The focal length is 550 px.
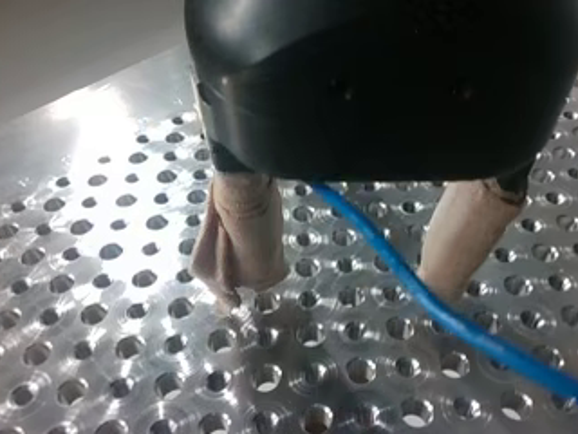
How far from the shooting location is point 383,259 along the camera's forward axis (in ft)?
0.625

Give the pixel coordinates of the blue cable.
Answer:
[443,317]

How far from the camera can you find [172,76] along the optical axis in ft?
0.986

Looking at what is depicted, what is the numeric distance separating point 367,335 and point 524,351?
48 mm

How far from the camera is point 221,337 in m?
0.176

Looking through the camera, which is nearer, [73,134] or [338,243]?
[338,243]

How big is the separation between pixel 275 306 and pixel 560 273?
99mm

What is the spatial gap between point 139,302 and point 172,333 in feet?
0.061

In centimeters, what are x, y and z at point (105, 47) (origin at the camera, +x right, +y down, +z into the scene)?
(-10.6, -9.8, 33.0)

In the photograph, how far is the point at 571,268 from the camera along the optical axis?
0.185m

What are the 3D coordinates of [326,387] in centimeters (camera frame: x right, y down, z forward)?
(1.1, 5.0, 15.9)

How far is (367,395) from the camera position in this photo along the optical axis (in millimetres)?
156

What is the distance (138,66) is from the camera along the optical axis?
310 millimetres

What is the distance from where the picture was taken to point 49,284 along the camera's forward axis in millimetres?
198

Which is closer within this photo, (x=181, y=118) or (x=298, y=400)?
(x=298, y=400)

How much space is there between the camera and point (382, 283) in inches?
7.35
